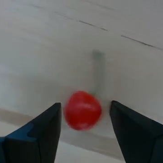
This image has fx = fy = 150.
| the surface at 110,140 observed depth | 0.114 meters |
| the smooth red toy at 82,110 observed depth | 0.099 meters |
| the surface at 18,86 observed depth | 0.110 meters |
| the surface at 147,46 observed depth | 0.105 meters |
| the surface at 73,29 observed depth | 0.104 meters |
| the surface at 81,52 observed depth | 0.106 meters |
